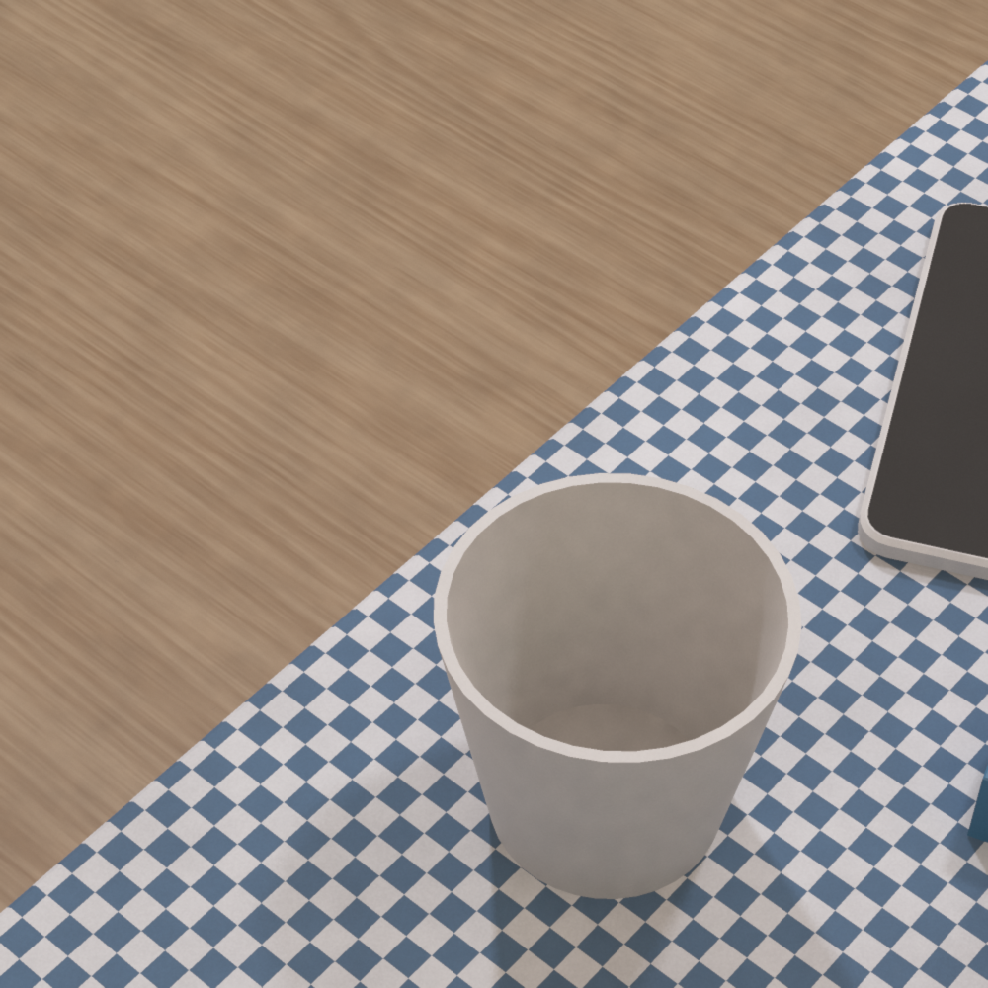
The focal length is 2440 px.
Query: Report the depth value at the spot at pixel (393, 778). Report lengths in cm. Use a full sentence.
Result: The picture puts the spot at pixel (393, 778) at a depth of 63.1 cm.
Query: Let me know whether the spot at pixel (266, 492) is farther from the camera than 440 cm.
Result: no
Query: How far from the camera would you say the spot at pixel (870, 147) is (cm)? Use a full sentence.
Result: The distance from the camera to the spot at pixel (870, 147) is 208.7 cm.
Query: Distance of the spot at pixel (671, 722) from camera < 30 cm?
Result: no
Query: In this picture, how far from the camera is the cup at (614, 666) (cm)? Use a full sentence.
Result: The cup at (614, 666) appears at a camera distance of 63.3 cm.
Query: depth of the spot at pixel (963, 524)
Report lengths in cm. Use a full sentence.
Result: The spot at pixel (963, 524) appears at a camera distance of 67.7 cm.
